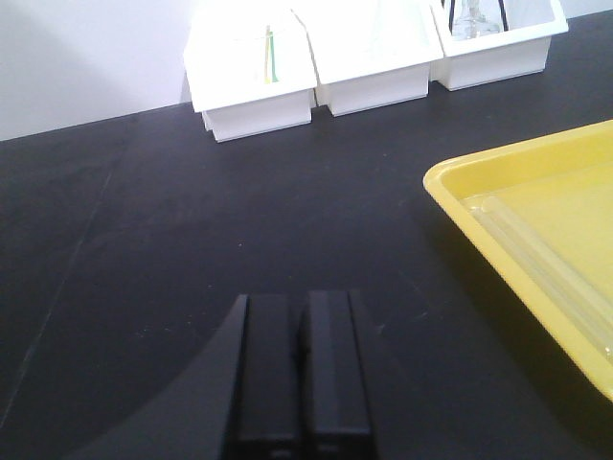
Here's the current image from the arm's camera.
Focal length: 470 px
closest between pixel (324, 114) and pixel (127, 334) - Pixel (127, 334)
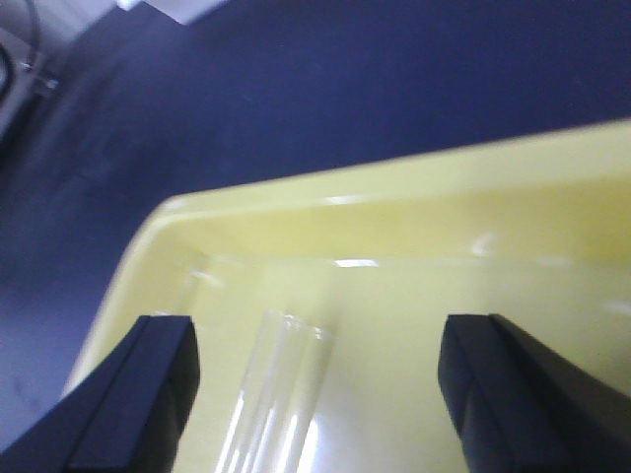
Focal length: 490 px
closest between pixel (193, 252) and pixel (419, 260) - Pixel (419, 260)
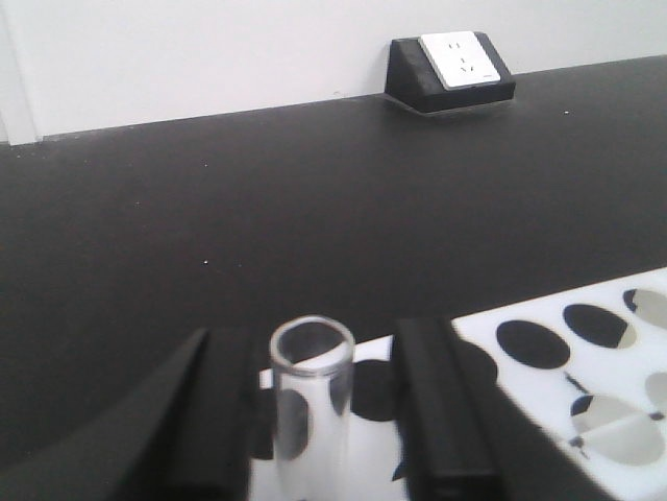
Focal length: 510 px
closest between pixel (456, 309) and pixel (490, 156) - Pixel (456, 309)
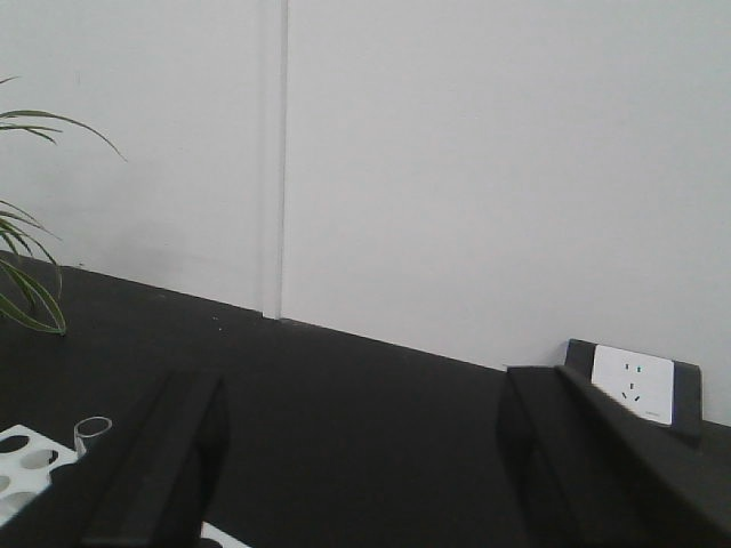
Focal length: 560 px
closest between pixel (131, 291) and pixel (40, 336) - Pixel (40, 336)
